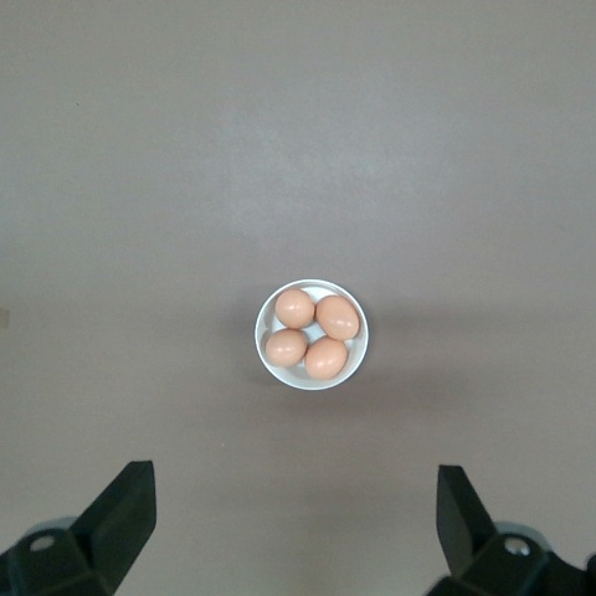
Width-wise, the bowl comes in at five inches.
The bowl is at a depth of twenty-one inches.
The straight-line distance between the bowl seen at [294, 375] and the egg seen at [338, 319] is three inches.
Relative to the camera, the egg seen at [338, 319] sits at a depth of twenty inches.
